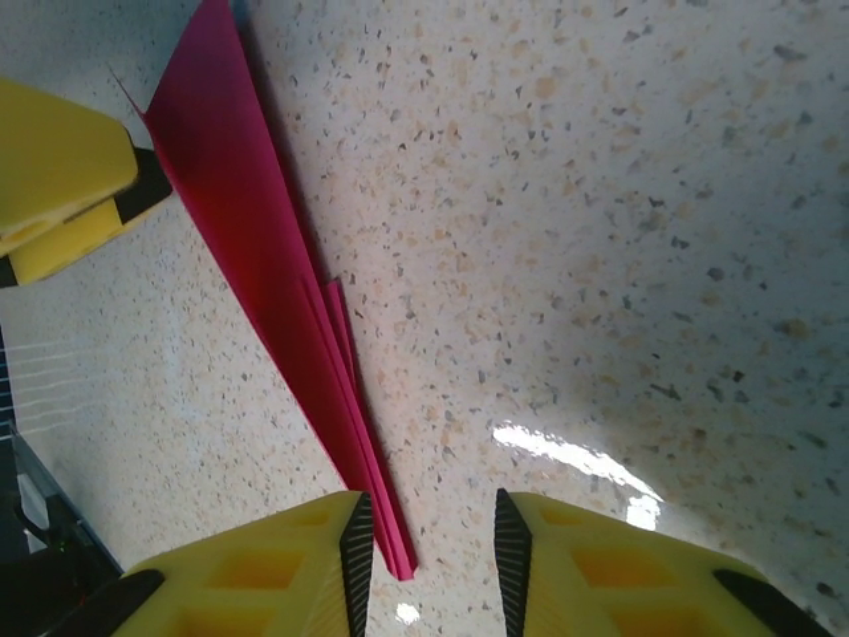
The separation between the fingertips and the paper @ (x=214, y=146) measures sixteen centimetres.
